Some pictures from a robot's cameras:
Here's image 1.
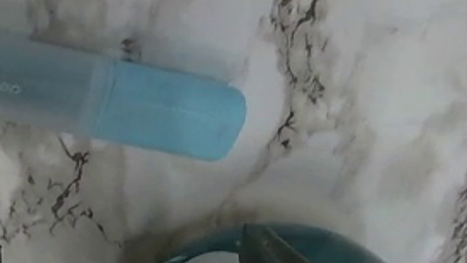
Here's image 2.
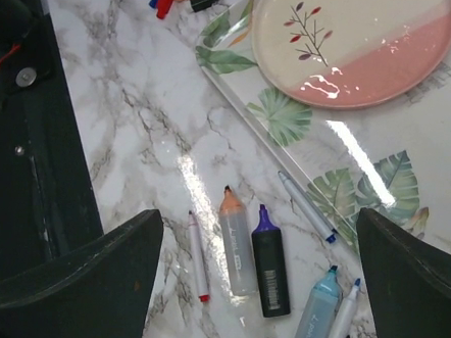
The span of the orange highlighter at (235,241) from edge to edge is 1.0 inches.
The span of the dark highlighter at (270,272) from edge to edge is 1.1 inches.
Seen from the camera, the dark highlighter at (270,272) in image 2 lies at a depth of 13.7 inches.
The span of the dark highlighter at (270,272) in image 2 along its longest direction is 3.9 inches.
